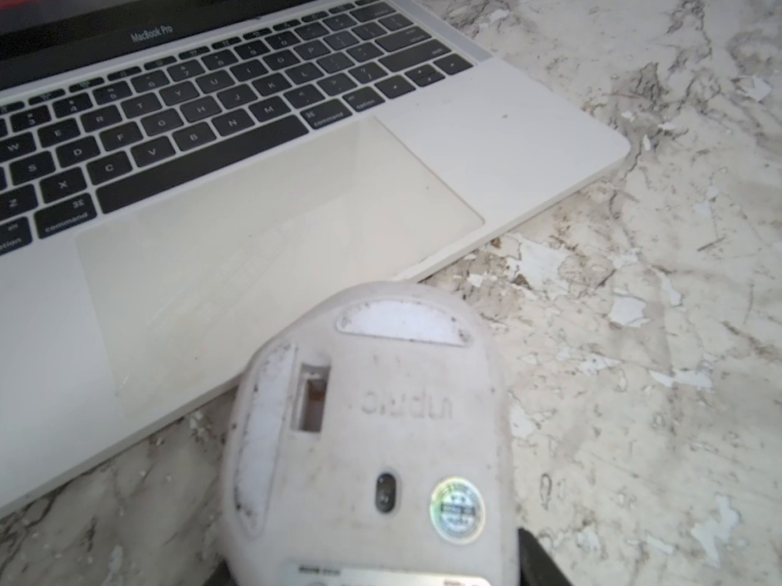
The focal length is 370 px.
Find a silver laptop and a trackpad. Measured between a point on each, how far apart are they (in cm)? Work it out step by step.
Silver laptop: pixel (126, 173), depth ≈ 16.5 cm
Trackpad: pixel (222, 261), depth ≈ 14.2 cm
Difference across the image ≈ 6.6 cm
Depth difference = 16.5 - 14.2 = 2.3 cm
Total distance = sqrt(difference across the image^2 + depth difference^2) = sqrt(6.6^2 + 2.3^2) = 7.0 cm
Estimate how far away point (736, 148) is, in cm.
18.7
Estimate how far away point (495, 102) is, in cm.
19.2
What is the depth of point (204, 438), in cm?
11.5
